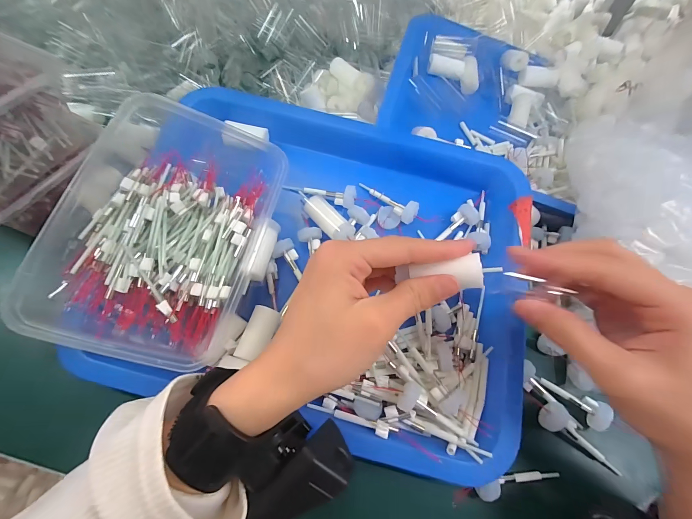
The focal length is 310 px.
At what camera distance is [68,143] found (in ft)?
0.839

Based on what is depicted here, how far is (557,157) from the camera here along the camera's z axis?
33.4 centimetres

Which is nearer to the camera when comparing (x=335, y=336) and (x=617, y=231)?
(x=335, y=336)

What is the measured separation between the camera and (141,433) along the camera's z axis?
0.151 meters

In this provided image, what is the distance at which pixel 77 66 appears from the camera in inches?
13.81

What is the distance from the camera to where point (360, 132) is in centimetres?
30.4

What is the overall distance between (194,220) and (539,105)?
1.302 feet

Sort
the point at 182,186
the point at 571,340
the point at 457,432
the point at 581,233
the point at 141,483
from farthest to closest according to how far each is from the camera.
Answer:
the point at 581,233, the point at 182,186, the point at 457,432, the point at 571,340, the point at 141,483

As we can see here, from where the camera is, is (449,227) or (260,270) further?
(449,227)

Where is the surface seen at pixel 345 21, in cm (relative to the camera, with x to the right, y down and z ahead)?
(-0.1, -30.3, 39.3)

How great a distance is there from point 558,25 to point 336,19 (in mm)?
337

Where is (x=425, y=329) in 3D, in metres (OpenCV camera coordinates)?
(0.062, 0.055, 0.242)

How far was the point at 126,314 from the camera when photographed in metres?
0.197

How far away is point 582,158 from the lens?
310mm

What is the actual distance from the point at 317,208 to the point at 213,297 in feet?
0.362

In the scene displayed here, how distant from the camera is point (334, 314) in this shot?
15.3cm

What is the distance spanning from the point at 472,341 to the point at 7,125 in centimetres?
39.6

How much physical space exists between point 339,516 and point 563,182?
371mm

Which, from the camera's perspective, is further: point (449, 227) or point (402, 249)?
point (449, 227)

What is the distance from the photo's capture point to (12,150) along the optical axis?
238mm

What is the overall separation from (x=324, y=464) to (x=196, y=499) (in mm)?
66

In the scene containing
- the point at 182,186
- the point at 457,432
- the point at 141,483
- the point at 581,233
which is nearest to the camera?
the point at 141,483

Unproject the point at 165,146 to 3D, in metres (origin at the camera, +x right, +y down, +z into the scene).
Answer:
(-0.148, -0.092, 0.253)
